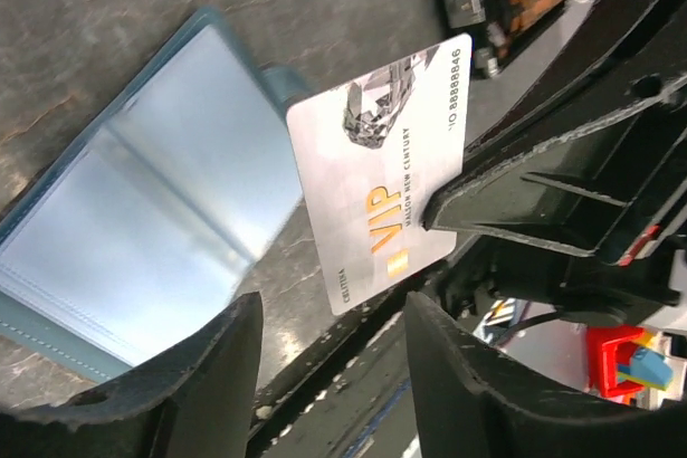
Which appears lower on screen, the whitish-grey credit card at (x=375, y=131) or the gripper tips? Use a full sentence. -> In the picture, the gripper tips appear lower than the whitish-grey credit card at (x=375, y=131).
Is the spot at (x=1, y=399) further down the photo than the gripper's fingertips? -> Yes.
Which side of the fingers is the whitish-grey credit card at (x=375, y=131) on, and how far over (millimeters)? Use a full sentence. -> The left/right displacement of the whitish-grey credit card at (x=375, y=131) relative to the tool tip is 12mm right.
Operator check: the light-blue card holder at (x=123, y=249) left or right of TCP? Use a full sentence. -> With the gripper as reference, the light-blue card holder at (x=123, y=249) sits to the left.
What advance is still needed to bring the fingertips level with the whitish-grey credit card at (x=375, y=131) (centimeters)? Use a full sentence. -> The forward offset of the whitish-grey credit card at (x=375, y=131) from the gripper's fingertips along the approach axis is 2.2cm.
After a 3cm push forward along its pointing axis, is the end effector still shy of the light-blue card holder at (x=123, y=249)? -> yes
